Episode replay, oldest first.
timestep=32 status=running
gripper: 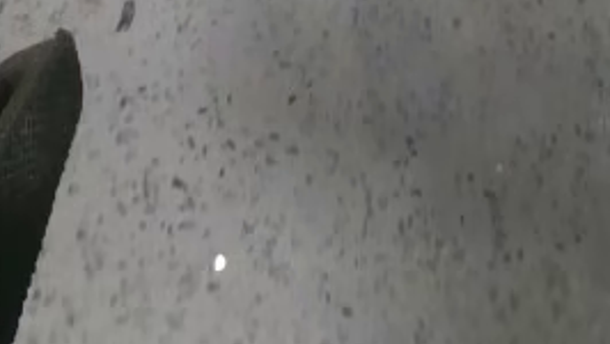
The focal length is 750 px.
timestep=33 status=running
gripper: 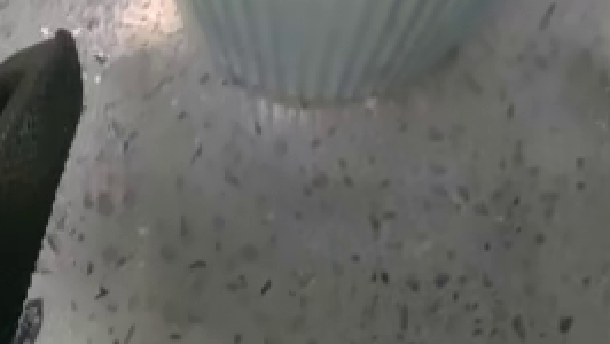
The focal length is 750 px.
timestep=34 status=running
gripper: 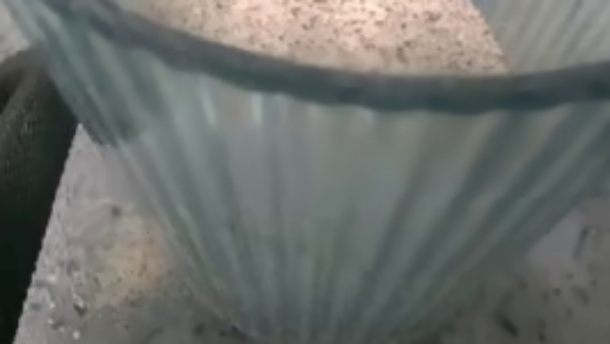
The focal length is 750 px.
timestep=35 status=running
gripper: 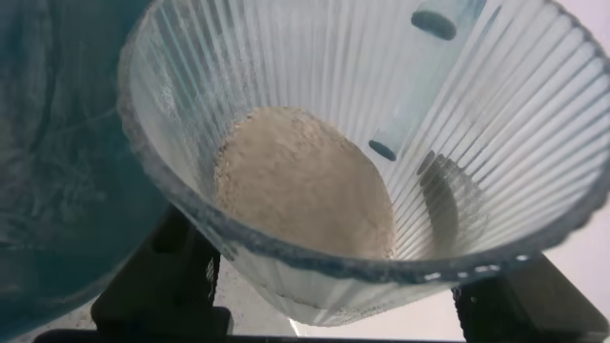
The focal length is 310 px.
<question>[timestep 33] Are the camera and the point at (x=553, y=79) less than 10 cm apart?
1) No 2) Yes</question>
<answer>1</answer>
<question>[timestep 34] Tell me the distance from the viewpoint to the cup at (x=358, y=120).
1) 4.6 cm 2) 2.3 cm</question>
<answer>1</answer>
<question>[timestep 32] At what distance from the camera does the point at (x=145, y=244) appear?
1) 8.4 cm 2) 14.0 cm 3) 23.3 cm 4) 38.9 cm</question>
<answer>3</answer>
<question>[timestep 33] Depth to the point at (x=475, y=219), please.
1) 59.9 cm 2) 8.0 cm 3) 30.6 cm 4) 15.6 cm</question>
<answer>4</answer>
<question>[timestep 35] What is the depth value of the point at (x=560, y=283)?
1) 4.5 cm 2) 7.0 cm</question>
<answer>2</answer>
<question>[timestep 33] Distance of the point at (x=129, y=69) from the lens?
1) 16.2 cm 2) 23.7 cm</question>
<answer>1</answer>
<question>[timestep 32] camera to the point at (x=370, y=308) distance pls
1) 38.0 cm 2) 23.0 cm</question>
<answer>2</answer>
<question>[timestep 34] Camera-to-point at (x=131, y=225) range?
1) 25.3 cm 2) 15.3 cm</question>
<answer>2</answer>
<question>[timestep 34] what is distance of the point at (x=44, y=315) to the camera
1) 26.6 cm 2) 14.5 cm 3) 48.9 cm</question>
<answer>2</answer>
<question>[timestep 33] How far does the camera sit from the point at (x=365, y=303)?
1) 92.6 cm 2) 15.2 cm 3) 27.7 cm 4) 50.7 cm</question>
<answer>2</answer>
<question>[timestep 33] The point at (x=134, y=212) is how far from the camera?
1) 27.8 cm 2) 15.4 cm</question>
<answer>2</answer>
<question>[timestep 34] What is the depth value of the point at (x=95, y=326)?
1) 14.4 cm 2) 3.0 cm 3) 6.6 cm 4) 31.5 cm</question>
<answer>1</answer>
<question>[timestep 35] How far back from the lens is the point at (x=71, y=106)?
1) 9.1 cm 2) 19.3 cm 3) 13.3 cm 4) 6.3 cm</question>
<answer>3</answer>
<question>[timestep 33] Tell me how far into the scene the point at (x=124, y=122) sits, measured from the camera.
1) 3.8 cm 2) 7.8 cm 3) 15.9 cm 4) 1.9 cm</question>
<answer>3</answer>
